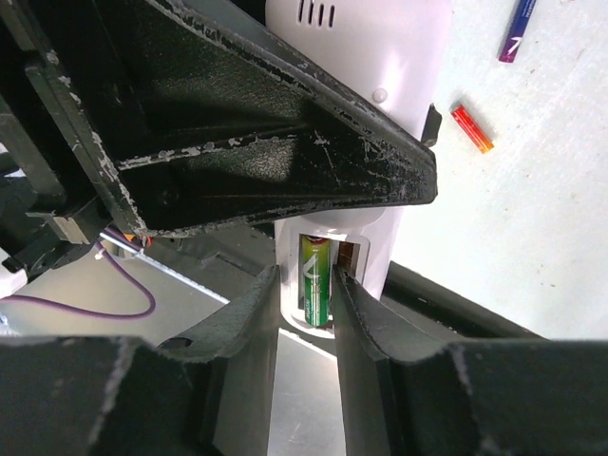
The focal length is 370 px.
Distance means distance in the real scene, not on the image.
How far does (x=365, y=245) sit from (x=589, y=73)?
9.82 inches

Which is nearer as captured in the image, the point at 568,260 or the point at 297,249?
the point at 297,249

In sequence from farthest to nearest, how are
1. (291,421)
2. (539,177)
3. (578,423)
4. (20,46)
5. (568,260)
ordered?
(291,421), (568,260), (539,177), (20,46), (578,423)

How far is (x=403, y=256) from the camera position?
1.228ft

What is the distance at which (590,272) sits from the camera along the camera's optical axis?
32.8 cm

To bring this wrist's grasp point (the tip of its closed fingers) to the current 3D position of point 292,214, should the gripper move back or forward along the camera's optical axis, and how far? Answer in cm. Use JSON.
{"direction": "back", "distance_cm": 4.6}

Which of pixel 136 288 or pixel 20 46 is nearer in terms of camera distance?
pixel 20 46

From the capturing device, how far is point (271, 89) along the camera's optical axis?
3.32 inches

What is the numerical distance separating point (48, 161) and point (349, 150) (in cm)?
7.5

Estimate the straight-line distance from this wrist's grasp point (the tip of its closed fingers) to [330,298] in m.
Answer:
0.015

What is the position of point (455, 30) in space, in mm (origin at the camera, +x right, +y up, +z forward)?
(108, 146, 268)

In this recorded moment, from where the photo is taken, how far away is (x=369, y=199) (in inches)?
3.88

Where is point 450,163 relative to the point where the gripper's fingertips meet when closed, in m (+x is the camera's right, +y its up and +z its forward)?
(0.123, 0.074, 0.167)

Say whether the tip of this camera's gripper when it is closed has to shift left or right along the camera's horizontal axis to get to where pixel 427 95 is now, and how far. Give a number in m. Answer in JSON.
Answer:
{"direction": "right", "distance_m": 0.032}

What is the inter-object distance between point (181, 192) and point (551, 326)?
0.394m

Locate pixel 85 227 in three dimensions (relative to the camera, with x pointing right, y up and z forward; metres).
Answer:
(-0.060, 0.001, 0.098)

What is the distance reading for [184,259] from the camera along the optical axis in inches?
18.18

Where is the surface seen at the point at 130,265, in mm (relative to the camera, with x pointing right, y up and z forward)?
(-240, -48, 499)

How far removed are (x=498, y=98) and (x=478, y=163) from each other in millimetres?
53

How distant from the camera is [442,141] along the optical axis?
1.014ft

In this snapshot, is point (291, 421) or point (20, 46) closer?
point (20, 46)

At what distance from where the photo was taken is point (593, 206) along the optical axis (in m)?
0.300

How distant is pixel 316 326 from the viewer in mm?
159

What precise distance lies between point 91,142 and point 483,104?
0.285 metres

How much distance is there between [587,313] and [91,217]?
416 mm

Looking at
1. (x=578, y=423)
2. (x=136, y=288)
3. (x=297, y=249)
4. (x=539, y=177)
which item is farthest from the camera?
(x=136, y=288)

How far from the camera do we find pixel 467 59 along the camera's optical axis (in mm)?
275
